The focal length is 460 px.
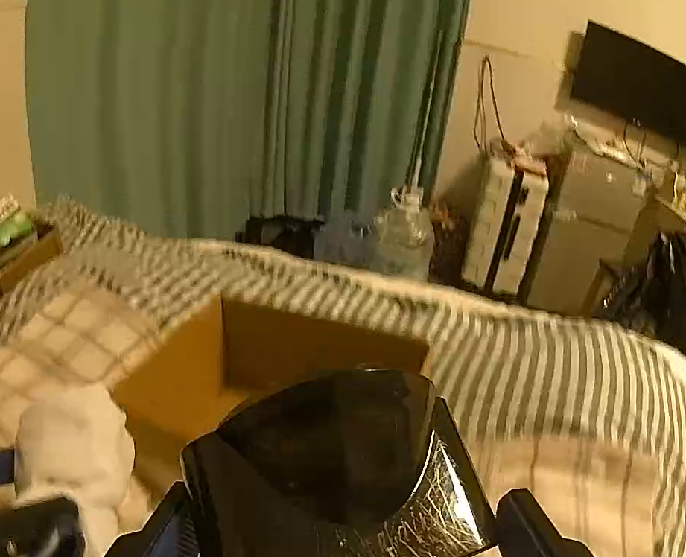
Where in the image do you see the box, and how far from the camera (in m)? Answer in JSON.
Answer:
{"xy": [234, 368], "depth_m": 0.480}

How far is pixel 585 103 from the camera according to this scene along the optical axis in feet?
6.293

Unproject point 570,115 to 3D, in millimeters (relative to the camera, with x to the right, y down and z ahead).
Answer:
(1091, -849, 1970)

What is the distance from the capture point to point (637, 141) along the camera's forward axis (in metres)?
1.907

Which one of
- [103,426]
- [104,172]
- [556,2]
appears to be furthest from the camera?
[556,2]

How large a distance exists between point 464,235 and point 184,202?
49.16 inches

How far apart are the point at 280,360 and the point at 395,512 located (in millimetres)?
384

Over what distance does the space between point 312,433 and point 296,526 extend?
0.79 inches

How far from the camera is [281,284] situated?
614 mm

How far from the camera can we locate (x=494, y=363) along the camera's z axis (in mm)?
474

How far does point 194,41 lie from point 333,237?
1.057m

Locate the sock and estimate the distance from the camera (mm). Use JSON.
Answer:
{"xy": [74, 450], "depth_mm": 162}

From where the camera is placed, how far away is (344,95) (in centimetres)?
223.8

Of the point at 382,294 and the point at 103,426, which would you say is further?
the point at 382,294

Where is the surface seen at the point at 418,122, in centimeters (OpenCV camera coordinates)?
(37.7, -81.8, 226.7)

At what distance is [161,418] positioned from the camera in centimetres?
37.6

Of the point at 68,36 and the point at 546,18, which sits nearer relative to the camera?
the point at 68,36

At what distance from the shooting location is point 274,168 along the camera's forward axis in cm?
243.0

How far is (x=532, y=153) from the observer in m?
1.945
